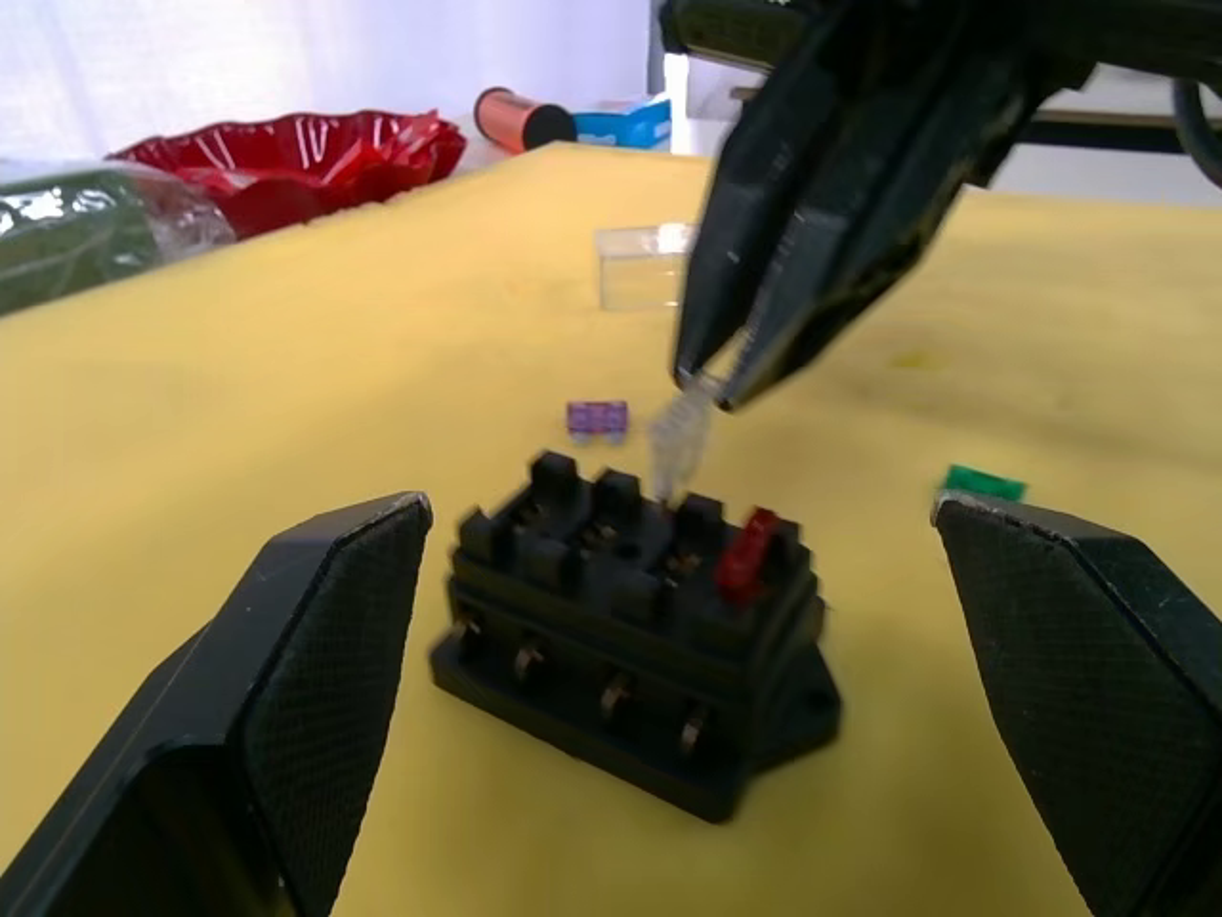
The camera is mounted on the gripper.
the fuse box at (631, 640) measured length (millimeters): 78
